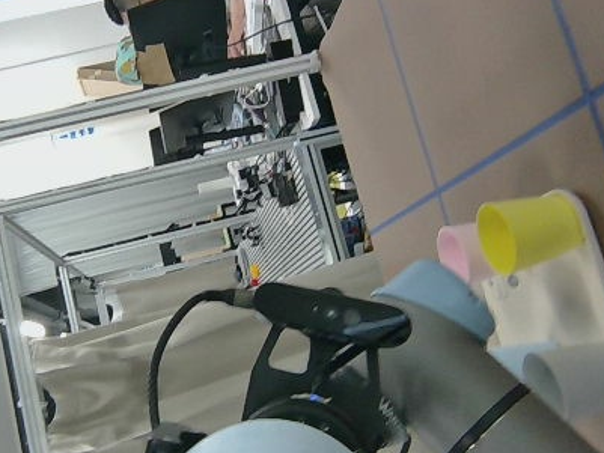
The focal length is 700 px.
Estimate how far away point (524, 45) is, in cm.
72.9
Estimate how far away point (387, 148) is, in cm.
120.5
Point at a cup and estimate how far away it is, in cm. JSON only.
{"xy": [523, 232], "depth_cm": 67.9}
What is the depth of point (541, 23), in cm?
69.1
